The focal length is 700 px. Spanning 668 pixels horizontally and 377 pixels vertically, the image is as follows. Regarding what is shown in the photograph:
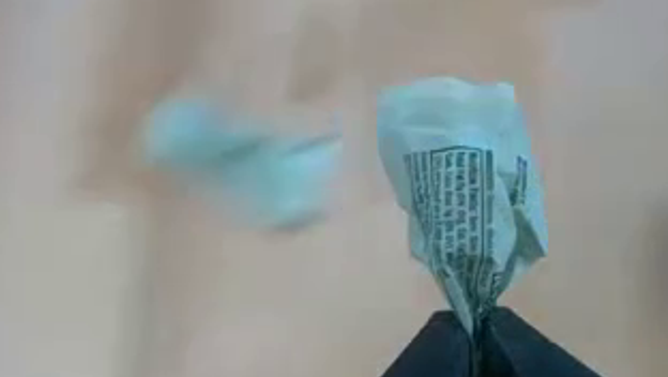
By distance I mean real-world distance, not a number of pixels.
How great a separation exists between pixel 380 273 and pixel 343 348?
27mm

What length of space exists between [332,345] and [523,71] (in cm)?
11.9

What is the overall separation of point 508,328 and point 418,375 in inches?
0.84

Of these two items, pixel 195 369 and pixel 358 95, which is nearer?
pixel 195 369

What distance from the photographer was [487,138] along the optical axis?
0.108m

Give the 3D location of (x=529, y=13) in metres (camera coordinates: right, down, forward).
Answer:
(0.073, -0.065, 0.254)

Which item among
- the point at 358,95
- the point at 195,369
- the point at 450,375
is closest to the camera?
the point at 450,375

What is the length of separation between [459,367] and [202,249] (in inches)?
6.40

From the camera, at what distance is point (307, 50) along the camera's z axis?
9.88 inches

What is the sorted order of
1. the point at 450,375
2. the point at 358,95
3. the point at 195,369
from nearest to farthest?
the point at 450,375 < the point at 195,369 < the point at 358,95

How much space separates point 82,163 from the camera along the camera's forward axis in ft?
0.791

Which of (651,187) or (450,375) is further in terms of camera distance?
(651,187)

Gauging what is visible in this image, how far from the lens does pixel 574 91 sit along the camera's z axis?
247mm

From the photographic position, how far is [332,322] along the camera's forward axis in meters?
0.227

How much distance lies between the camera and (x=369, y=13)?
0.835ft

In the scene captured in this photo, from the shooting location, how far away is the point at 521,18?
10.00 inches

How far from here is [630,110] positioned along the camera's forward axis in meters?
0.245

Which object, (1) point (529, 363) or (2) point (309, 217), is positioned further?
(2) point (309, 217)

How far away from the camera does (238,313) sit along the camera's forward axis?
0.228 meters

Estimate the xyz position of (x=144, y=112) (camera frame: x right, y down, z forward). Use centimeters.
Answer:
(-6.3, -2.5, 24.5)

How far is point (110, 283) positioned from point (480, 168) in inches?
6.30

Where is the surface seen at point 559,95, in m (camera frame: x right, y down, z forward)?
(0.082, -0.034, 0.247)

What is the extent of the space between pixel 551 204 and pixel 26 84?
0.601 feet
